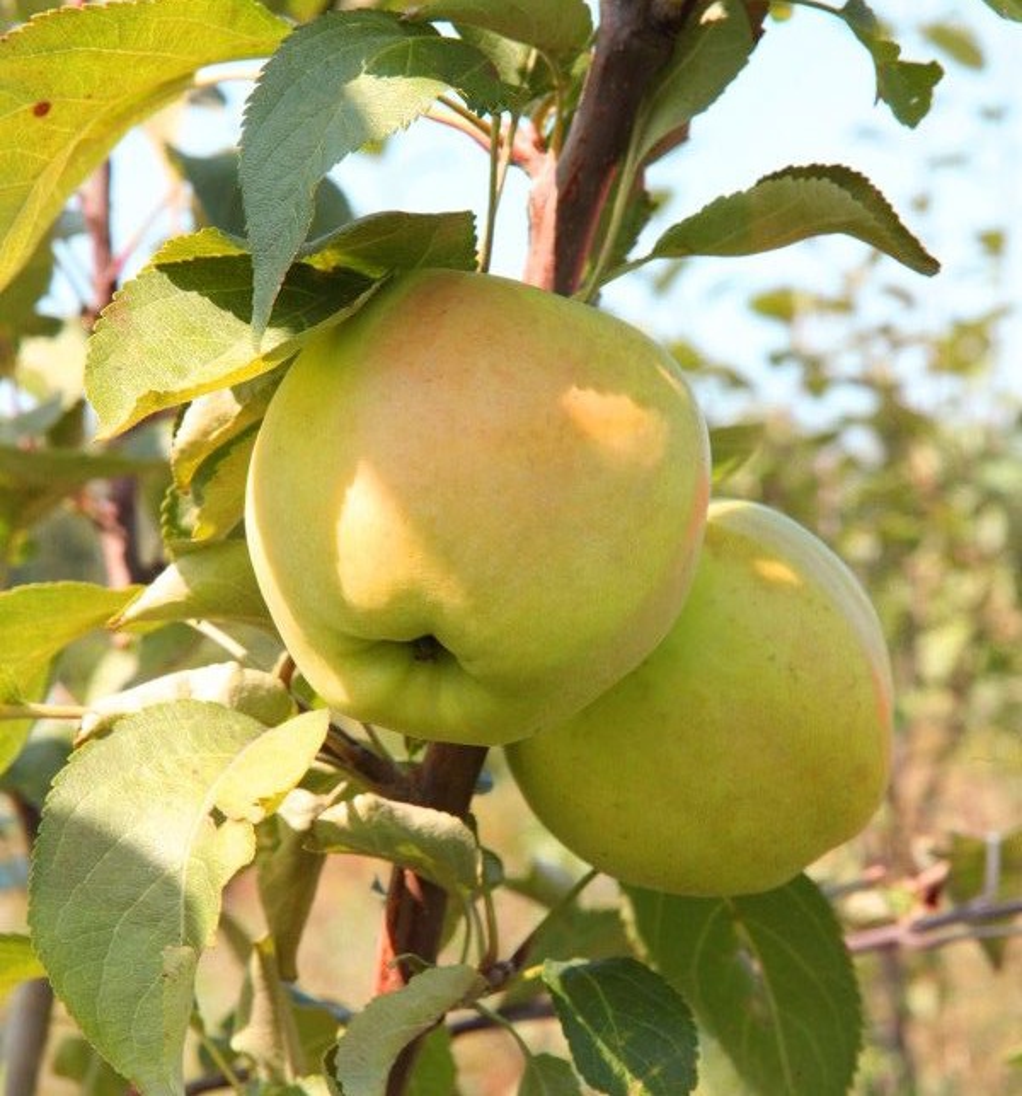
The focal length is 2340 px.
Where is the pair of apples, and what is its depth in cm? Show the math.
Position in the image: (568, 583)
Endpoints: (302, 353), (859, 829)
Apparent span = sqrt((859 - 302)**2 + (829 - 353)**2) = 733 px
Real span ~ 12.4 cm
Distance from the camera = focal length * real span / apparent span = 2340 * 12.4 / 733 = 39.6 cm
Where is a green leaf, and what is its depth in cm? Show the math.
Position in the image: (336, 116)
Endpoints: (247, 222), (421, 24)
Apparent span = sqrt((421 - 247)**2 + (222 - 24)**2) = 264 px
Real span ~ 4.3 cm
Distance from the camera = focal length * real span / apparent span = 2340 * 4.3 / 264 = 38.1 cm
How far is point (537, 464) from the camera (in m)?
0.380
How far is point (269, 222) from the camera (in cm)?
37.1
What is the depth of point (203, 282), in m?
0.398
